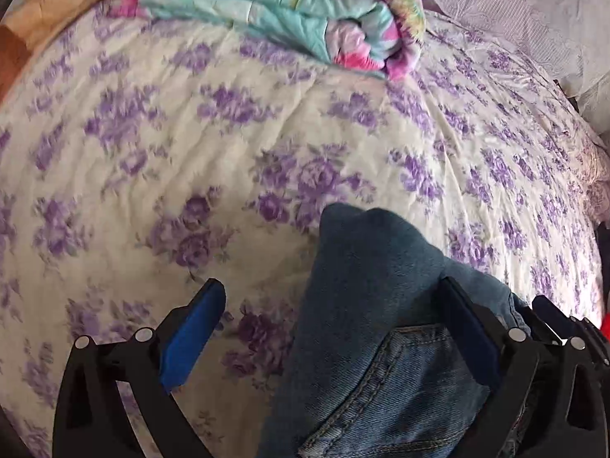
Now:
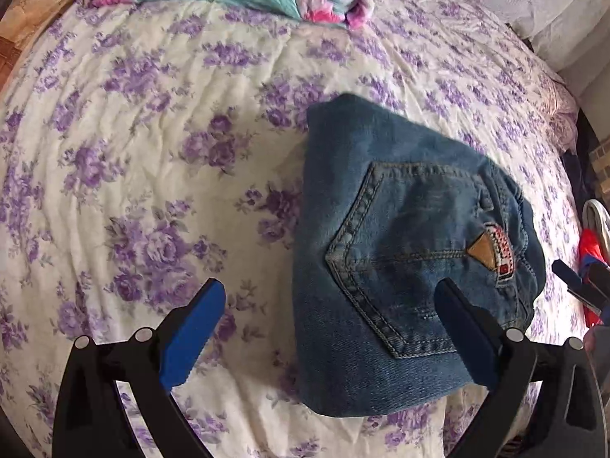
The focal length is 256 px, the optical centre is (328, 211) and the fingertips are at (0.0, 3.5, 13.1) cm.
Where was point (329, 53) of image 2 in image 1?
[358, 113]
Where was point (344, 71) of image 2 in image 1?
[373, 142]
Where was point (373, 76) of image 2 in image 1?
[409, 150]
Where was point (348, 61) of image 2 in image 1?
[380, 126]
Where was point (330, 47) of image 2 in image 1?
[360, 103]
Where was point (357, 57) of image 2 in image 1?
[393, 122]
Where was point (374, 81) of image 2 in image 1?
[409, 157]
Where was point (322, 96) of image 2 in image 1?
[336, 180]
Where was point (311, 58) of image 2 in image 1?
[333, 118]
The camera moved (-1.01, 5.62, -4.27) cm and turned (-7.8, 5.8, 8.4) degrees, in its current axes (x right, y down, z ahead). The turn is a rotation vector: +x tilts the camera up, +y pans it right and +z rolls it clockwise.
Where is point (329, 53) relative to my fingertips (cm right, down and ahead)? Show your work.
In image 1: (358, 113)
Lens distortion: too large to triangulate
Depth by eye ≈ 23.4 cm
Right of the camera ≈ 0.1 cm
Down from the camera ≈ -16.7 cm
Offset = (right, down, depth) - fingertips = (0.1, -16.7, 23.4) - (0.0, 3.5, 13.1) = (0.1, -20.2, 10.3) cm
Between the fingers? no
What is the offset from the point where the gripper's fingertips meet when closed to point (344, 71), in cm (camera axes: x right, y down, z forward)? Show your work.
In image 1: (373, 142)
Lens distortion: too large to triangulate
Depth by eye ≈ 22.7 cm
Right of the camera ≈ 1.6 cm
Down from the camera ≈ -13.8 cm
Offset = (right, down, depth) - fingertips = (1.6, -13.8, 22.7) - (0.0, 3.5, 13.1) = (1.6, -17.3, 9.6) cm
Between the fingers? no
